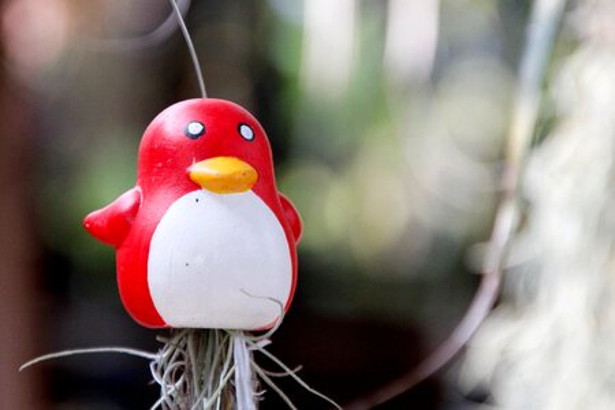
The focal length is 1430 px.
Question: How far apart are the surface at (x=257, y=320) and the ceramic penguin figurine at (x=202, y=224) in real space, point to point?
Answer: 1.6 in

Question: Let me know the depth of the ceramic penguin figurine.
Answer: 19.5 in

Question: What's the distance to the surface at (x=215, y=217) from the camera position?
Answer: 19.6 in

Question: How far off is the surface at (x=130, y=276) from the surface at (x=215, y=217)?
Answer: 1.5 in

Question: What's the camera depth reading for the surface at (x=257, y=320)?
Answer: 20.0 in

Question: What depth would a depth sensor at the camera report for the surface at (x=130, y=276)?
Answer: 19.8 in

